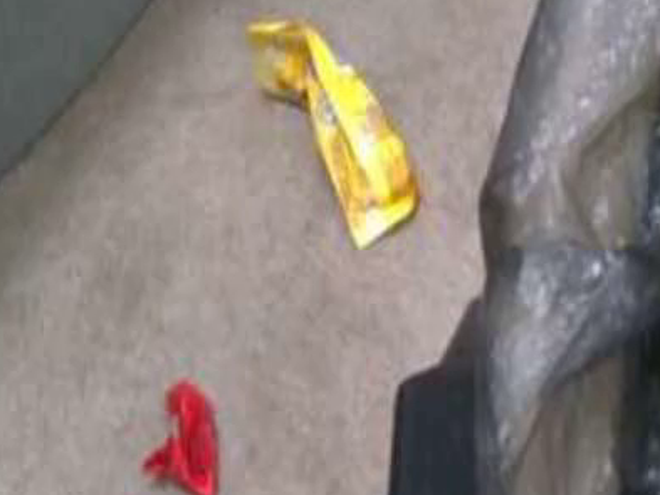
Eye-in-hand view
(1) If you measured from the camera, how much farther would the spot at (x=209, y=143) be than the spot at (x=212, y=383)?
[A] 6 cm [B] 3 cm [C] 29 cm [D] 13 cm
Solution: D
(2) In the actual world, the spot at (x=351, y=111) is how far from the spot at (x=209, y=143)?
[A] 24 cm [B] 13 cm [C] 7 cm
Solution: B
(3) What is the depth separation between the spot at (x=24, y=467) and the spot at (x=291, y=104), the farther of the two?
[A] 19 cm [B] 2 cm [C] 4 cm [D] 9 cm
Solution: A
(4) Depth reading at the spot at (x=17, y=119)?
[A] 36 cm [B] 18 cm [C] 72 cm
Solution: C
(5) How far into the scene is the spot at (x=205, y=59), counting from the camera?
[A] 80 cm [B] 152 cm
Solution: A
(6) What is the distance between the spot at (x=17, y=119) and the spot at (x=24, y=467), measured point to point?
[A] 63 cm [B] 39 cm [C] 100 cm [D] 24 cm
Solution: D
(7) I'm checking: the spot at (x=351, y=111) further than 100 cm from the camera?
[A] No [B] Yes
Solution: A
